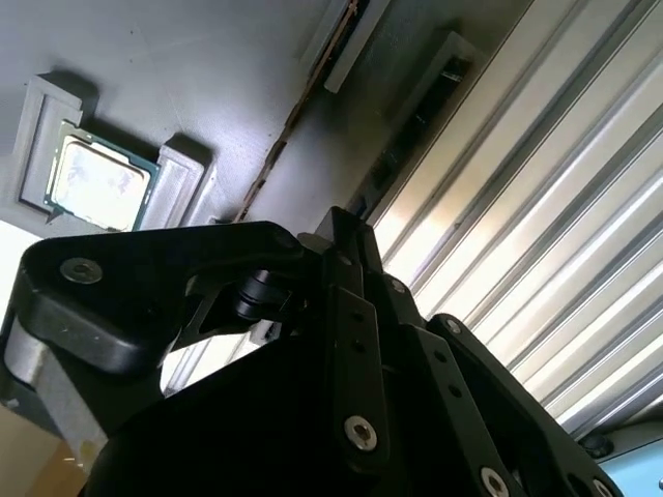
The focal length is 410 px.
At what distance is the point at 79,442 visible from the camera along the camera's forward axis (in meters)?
0.063

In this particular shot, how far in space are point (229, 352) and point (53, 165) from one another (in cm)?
12.4

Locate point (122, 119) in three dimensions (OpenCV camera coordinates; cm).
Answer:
(-8.0, -4.9, 15.6)

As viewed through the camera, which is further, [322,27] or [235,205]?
[235,205]

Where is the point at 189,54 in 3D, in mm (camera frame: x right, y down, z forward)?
(-51, -70, 146)

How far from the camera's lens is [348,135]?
161 millimetres

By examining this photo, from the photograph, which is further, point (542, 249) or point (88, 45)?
point (542, 249)

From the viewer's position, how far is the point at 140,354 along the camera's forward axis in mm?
67

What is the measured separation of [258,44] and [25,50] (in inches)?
3.26

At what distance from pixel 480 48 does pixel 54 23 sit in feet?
0.496

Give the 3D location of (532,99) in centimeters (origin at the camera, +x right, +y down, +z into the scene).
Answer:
(8.1, -5.9, 16.3)

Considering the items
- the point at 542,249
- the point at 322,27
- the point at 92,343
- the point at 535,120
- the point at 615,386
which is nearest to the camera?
the point at 92,343

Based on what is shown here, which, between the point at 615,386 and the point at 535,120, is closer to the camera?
the point at 535,120

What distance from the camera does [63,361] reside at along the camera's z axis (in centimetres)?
6.6

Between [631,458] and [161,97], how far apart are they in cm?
30.3

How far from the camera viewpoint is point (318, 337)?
8.4 centimetres

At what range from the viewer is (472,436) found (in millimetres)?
69

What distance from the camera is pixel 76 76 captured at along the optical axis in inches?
5.85

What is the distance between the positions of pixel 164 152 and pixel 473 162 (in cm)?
12.6

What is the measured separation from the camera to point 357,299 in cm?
9.6

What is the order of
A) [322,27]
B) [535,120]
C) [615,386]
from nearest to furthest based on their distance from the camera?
[322,27]
[535,120]
[615,386]

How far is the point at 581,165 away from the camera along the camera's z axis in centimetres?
17.6

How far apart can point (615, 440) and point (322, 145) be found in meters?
0.252
